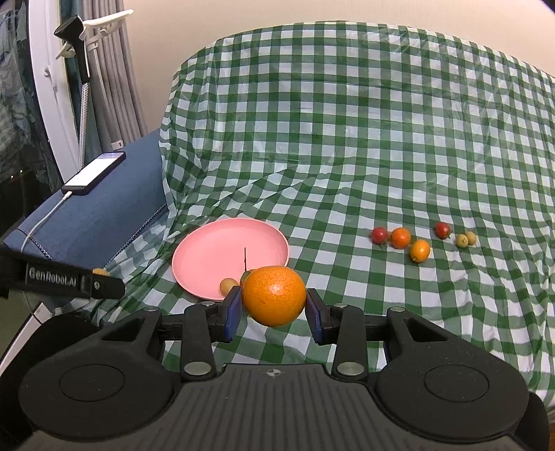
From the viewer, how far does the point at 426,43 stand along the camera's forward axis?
492mm

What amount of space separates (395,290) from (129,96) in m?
1.202

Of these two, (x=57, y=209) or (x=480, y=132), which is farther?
(x=480, y=132)

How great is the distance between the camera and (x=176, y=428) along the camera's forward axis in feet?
0.118

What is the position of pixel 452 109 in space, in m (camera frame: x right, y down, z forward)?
(0.490, -0.341, 0.532)

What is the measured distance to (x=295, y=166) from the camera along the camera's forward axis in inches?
26.90

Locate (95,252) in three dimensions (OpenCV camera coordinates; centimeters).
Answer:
(-31.1, 3.5, 37.1)

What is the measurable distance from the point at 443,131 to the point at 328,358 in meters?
0.632

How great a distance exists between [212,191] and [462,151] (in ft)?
2.195

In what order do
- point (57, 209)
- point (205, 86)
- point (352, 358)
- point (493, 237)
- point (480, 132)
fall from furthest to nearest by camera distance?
point (205, 86)
point (480, 132)
point (493, 237)
point (57, 209)
point (352, 358)

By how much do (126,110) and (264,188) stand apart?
803 millimetres

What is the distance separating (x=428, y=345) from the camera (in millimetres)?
61

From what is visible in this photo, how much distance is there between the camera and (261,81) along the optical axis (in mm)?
647

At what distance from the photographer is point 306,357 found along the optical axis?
0.967 feet

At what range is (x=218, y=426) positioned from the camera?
3.8 centimetres

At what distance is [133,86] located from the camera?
90.6 centimetres

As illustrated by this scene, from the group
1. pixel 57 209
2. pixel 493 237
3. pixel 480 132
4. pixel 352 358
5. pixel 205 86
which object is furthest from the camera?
pixel 205 86

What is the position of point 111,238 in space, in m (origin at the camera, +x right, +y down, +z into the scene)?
(-0.302, 0.011, 0.411)

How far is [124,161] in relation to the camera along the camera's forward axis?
48.4cm

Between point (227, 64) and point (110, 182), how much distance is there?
495 millimetres

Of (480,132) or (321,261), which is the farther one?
(480,132)

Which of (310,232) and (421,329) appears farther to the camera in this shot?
(310,232)

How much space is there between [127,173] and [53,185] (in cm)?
175.0
